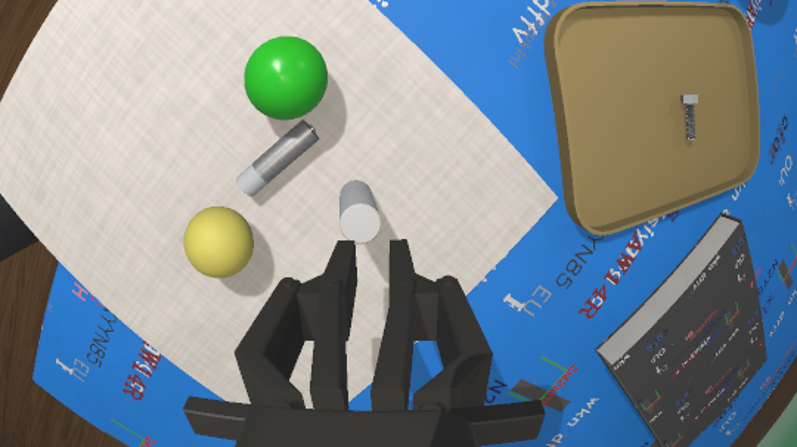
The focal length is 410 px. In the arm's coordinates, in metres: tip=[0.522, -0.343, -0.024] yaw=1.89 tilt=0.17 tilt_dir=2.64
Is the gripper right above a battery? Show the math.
Battery: pixel (276, 158)
Spot straight below the gripper: (364, 220)
Offset right in the image ≈ -0.046 m
Offset up in the image ≈ 0.040 m
Image right, in the arm's axes = (cos(yaw), sin(yaw)) = (cos(1.89), sin(1.89)) = (-0.314, 0.949)
Image up, in the arm's axes = (-sin(yaw), cos(yaw)) = (-0.949, -0.314)
Move = offset right × image right + offset up × image up = -0.046 × (-0.314, 0.949) + 0.040 × (-0.949, -0.314) = (-0.024, -0.056) m
New position = tip + move = (0.522, -0.343) + (-0.024, -0.056) = (0.498, -0.399) m
Length of the move = √((-0.024)² + (-0.056)²) = 0.061 m
Lined up (within 0.02 m)? 0.061 ≥ 0.02, so no
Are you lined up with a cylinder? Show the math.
Cylinder: pixel (359, 213)
Spot straight below the gripper: (364, 220)
Offset right in the image ≈ -0.005 m
Offset up in the image ≈ 0.021 m
Image right, in the arm's axes = (cos(yaw), sin(yaw)) = (cos(1.89), sin(1.89)) = (-0.314, 0.949)
Image up, in the arm's axes = (-sin(yaw), cos(yaw)) = (-0.949, -0.314)
Move = offset right × image right + offset up × image up = -0.005 × (-0.314, 0.949) + 0.021 × (-0.949, -0.314) = (-0.018, -0.011) m
New position = tip + move = (0.522, -0.343) + (-0.018, -0.011) = (0.504, -0.354) m
Length of the move = √((-0.018)² + (-0.011)²) = 0.021 m
Lined up (within 0.02 m)? 0.021 ≥ 0.02, so no
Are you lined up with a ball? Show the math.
Ball: pixel (219, 242)
Spot straight below the gripper: (364, 220)
Offset right in the image ≈ -0.076 m
Offset up in the image ≈ 0.002 m
Image right, in the arm's axes = (cos(yaw), sin(yaw)) = (cos(1.89), sin(1.89)) = (-0.314, 0.949)
Image up, in the arm's axes = (-sin(yaw), cos(yaw)) = (-0.949, -0.314)
Move = offset right × image right + offset up × image up = -0.076 × (-0.314, 0.949) + 0.002 × (-0.949, -0.314) = (0.022, -0.073) m
New position = tip + move = (0.522, -0.343) + (0.022, -0.073) = (0.544, -0.416) m
Length of the move = √(0.022² + (-0.073)²) = 0.076 m
Lined up (within 0.02 m)? 0.076 ≥ 0.02, so no
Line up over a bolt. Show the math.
Bolt: pixel (689, 114)
Spot straight below the gripper: (364, 220)
Offset right in the image ≈ 0.239 m
Offset up in the image ≈ 0.066 m
Image right, in the arm's axes = (cos(yaw), sin(yaw)) = (cos(1.89), sin(1.89)) = (-0.314, 0.949)
Image up, in the arm's axes = (-sin(yaw), cos(yaw)) = (-0.949, -0.314)
Move = offset right × image right + offset up × image up = 0.239 × (-0.314, 0.949) + 0.066 × (-0.949, -0.314) = (-0.138, 0.206) m
New position = tip + move = (0.522, -0.343) + (-0.138, 0.206) = (0.384, -0.137) m
Length of the move = √((-0.138)² + 0.206²) = 0.248 m
Lined up already (within 0.02 m)? 0.248 ≥ 0.02, so no
